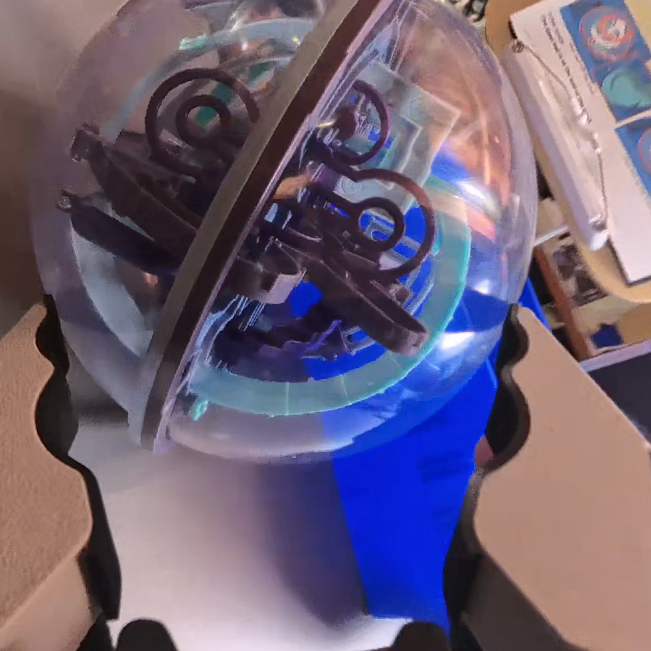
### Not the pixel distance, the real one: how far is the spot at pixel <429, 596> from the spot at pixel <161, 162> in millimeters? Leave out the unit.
230

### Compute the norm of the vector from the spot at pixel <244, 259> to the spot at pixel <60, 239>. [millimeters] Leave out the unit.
47

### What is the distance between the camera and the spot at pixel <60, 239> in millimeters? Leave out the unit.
120

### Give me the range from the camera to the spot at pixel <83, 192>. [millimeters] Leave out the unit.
115

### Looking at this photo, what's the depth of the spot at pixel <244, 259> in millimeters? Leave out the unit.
106

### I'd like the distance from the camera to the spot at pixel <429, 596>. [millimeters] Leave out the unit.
251

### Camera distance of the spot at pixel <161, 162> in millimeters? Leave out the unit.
111

